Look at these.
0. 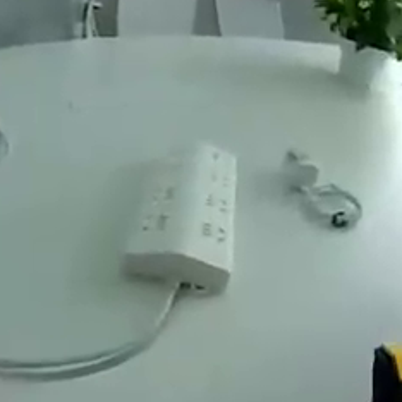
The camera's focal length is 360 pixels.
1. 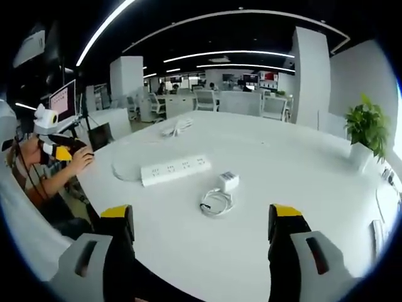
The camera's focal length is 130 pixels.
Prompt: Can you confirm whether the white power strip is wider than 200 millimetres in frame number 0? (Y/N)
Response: N

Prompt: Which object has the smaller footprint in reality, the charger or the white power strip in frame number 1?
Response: The charger

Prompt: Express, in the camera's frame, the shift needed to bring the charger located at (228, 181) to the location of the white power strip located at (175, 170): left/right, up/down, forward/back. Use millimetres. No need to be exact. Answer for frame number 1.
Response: Left: 135 millimetres / up: 16 millimetres / forward: 58 millimetres

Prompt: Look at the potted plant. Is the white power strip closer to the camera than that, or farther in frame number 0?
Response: Closer

